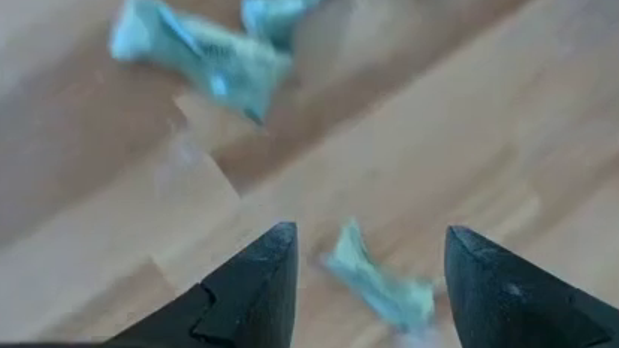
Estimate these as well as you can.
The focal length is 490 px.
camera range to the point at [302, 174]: 0.192 m
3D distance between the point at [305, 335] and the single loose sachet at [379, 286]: 0.037 m
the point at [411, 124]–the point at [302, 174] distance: 0.051 m
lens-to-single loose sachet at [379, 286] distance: 0.203 m
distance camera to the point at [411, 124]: 0.201 m
